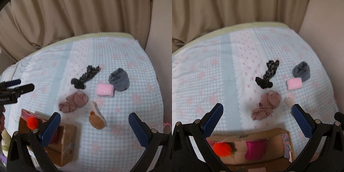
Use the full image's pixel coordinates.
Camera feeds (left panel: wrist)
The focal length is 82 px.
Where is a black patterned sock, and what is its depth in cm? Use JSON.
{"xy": [87, 78], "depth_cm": 38.5}
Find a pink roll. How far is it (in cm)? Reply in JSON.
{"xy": [105, 90], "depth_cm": 32.3}
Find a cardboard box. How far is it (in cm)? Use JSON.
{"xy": [67, 137], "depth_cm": 23.1}
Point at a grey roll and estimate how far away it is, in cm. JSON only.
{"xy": [120, 79], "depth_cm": 30.8}
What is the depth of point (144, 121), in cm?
26.4
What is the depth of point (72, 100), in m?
0.349
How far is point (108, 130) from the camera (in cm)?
28.4
